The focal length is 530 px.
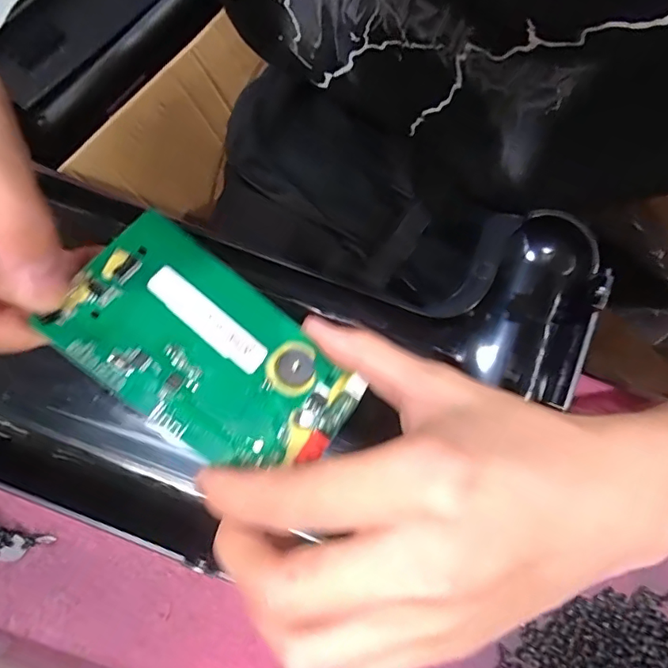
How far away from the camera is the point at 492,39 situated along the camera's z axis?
0.937 feet

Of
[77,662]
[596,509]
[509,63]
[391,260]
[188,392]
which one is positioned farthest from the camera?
[391,260]

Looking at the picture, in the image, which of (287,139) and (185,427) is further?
(287,139)

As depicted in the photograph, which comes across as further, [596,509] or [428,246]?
[428,246]

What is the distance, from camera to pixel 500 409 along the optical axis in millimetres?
174

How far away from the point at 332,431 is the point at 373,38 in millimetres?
272

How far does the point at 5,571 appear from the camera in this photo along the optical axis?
26.8 centimetres

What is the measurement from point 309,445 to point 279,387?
24 millimetres

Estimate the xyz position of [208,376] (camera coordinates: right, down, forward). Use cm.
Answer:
(-4.5, 1.5, 18.9)

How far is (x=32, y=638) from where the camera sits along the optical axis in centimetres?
26.0

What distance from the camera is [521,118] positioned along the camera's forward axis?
0.338 metres

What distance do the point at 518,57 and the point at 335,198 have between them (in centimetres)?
19.5

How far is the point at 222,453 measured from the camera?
0.183 metres

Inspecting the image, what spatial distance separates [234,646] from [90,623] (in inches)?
2.87

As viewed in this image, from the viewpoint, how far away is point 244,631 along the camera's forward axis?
257 millimetres

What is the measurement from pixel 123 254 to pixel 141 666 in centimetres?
20.3

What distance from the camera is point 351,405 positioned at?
0.197 m

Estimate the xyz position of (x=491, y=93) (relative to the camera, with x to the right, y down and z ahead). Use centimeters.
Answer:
(9.9, -15.1, 33.2)

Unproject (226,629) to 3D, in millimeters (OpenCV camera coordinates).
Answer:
(-52, 144, 257)

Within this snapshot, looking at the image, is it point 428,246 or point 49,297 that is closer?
point 49,297

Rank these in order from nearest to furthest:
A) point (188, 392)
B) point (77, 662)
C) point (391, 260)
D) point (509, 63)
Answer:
1. point (188, 392)
2. point (77, 662)
3. point (509, 63)
4. point (391, 260)

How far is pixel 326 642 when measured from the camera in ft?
0.489

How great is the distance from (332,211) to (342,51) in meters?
0.138
